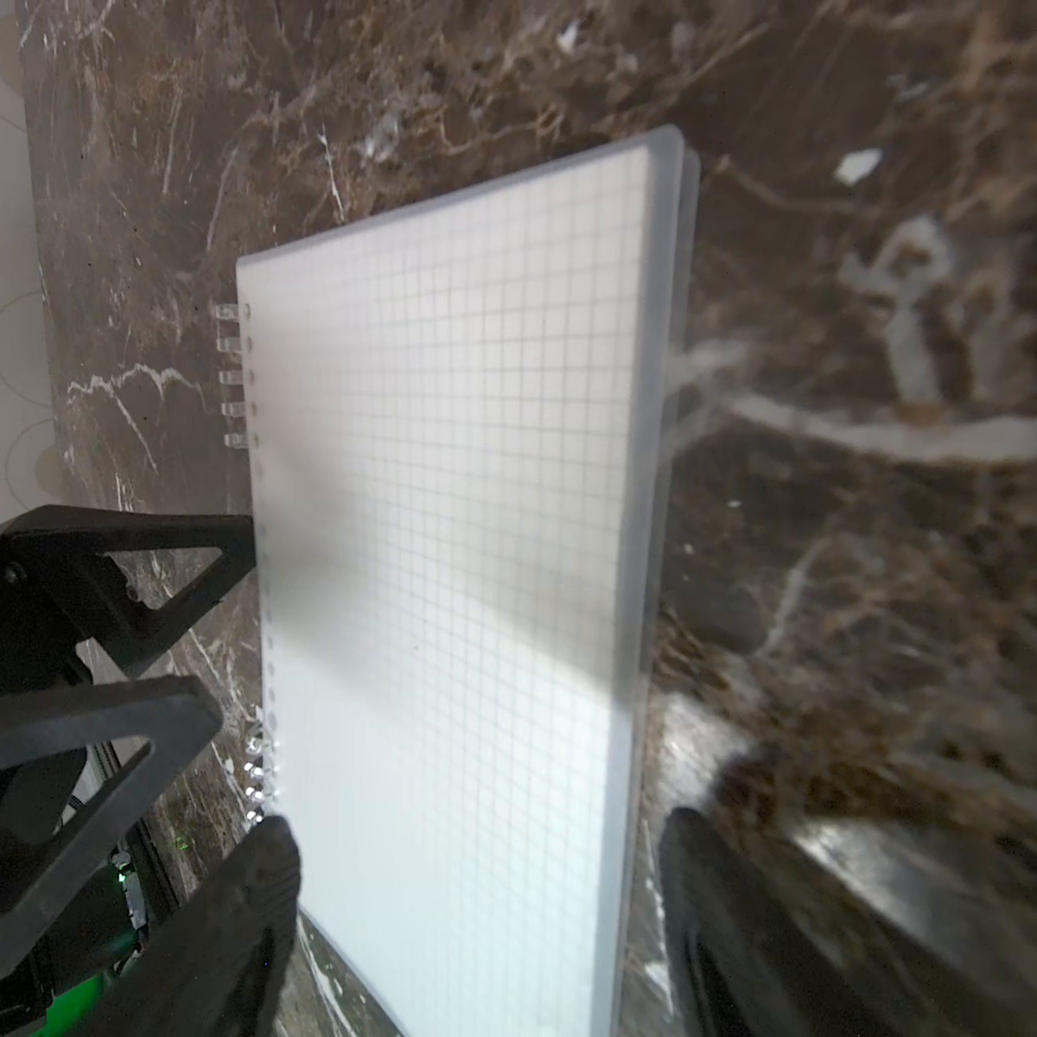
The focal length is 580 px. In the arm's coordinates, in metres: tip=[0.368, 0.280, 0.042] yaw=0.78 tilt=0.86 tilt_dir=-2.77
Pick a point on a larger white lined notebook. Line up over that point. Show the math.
Larger white lined notebook: at (458, 333)
Spot straight below the gripper: (587, 772)
Offset right in the picture ≈ -0.035 m
Offset up in the picture ≈ 0.081 m
Picture right, in the arm's axes = (cos(yaw), sin(yaw)) = (cos(0.78), sin(0.78)) = (0.711, 0.703)
Picture up, in the arm's axes = (-sin(yaw), cos(yaw)) = (-0.703, 0.711)
Move = offset right × picture right + offset up × picture up = -0.035 × (0.711, 0.703) + 0.081 × (-0.703, 0.711) = (-0.082, 0.033) m
Goal = tip + move = (0.368, 0.280) + (-0.082, 0.033) = (0.286, 0.313) m
Distance to move = √((-0.082)² + 0.033²) = 0.088 m
Lined up to begin with (within 0.02 m)? 0.088 ≥ 0.02, so no
